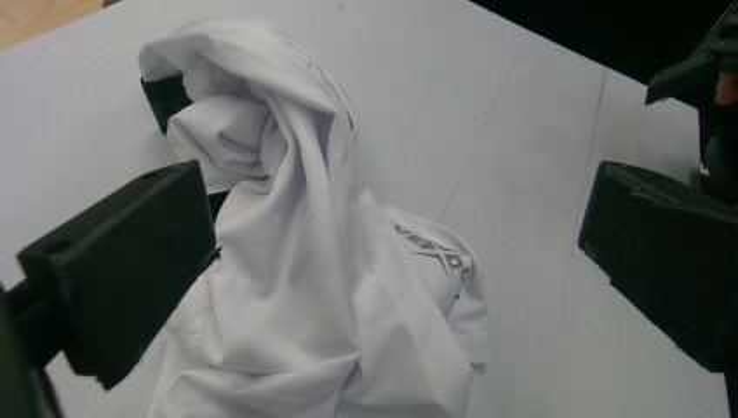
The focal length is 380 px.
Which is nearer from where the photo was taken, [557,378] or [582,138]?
[557,378]

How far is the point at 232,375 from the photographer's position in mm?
145

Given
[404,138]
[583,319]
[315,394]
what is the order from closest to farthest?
[315,394]
[583,319]
[404,138]

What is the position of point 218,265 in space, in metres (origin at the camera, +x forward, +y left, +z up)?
(0.158, 0.063, -0.024)

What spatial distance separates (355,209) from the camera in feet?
0.552

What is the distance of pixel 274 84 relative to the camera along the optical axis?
152mm

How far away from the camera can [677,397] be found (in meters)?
0.222

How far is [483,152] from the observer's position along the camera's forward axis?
301mm

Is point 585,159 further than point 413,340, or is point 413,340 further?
point 585,159

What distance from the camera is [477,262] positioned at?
23.9 centimetres

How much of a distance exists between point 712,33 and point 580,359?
255 millimetres

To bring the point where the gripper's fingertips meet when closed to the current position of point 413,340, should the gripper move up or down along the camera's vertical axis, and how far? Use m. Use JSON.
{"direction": "down", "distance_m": 0.055}

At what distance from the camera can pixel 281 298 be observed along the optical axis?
16.4 cm

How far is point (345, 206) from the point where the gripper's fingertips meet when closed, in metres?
0.051

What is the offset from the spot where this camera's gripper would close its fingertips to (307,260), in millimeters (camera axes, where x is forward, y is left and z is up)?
(47, 30, -26)

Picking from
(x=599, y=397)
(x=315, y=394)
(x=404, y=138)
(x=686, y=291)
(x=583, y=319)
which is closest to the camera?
(x=686, y=291)

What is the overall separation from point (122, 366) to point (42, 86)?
0.876ft

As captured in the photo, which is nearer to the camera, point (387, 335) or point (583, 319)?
point (387, 335)

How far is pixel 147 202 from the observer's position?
0.067m

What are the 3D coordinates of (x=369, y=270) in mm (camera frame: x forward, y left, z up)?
(164, 0, -27)

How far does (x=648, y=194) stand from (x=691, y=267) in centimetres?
1.5

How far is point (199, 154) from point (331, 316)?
103mm

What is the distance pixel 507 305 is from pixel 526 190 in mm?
101

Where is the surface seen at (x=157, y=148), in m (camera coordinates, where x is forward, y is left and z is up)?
(0.234, 0.132, 0.038)

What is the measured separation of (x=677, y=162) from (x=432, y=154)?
0.255 metres

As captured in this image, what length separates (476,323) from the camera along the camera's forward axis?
0.201 meters

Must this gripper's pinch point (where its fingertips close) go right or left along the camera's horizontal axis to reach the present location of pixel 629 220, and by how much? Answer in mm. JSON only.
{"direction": "right", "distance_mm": 48}
